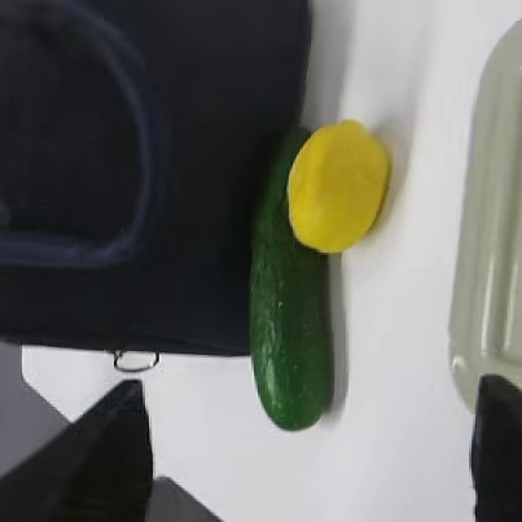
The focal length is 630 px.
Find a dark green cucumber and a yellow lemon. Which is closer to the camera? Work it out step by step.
Dark green cucumber: at (292, 356), depth ≈ 36.3 cm
Yellow lemon: at (338, 184), depth ≈ 32.9 cm
Depths: 32.9 < 36.3
Closer: yellow lemon
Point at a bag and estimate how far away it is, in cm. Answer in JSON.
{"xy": [96, 136], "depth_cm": 31.9}
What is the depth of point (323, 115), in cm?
40.4
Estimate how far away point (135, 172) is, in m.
0.331
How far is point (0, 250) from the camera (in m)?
0.301
